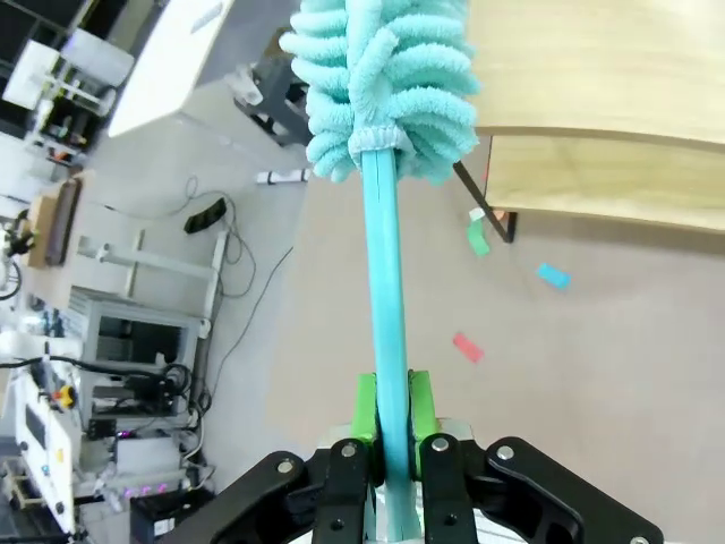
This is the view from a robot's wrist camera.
- the surface at [605, 84] → the surface at [202, 270] length: 214.9 cm.
- sensor-to-surface at [458, 43] distance: 10.9 cm.
- the surface at [259, 198] z distance from camera: 212.2 cm.
- farther one between the surface at [515, 162] and the surface at [90, 434]: The surface at [90, 434].
- the surface at [598, 406] range from camera: 47.7 cm.
- the surface at [202, 270] depth estimate: 209.7 cm.
- distance from camera to the surface at [605, 84]: 22.4 cm.
